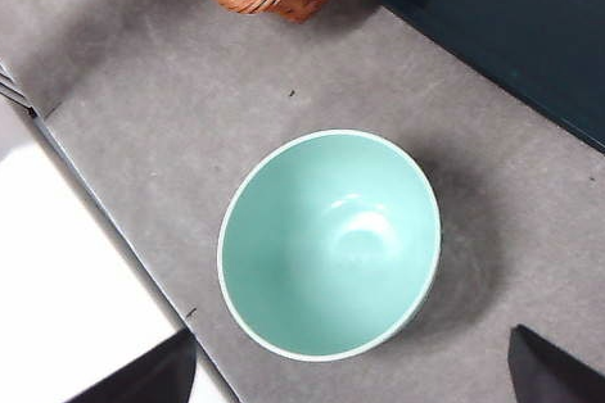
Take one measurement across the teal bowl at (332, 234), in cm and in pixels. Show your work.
True size ≈ 11.9 cm
Edge pixels: (328, 131), (328, 360)
Size in pixels = 360 − 131 = 229 px
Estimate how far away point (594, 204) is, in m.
0.309
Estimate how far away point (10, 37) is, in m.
0.521
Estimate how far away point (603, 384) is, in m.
0.095
